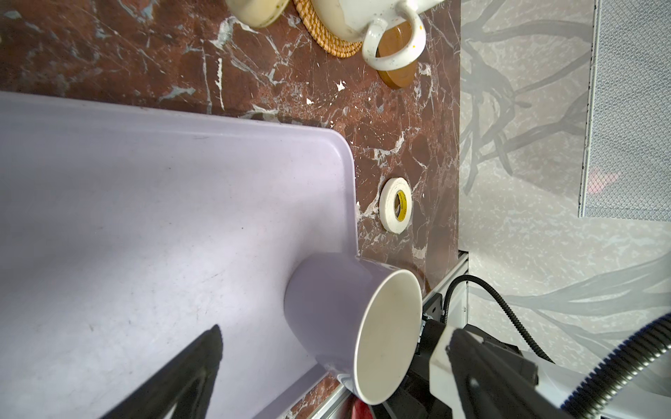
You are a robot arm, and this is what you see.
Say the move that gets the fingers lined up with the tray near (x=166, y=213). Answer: 99 millimeters to the left, then 22 millimeters up.
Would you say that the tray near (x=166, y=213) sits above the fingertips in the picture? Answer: Yes.
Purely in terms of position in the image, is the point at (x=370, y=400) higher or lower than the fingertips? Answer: Lower.
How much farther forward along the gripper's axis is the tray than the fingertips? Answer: 65 millimeters.
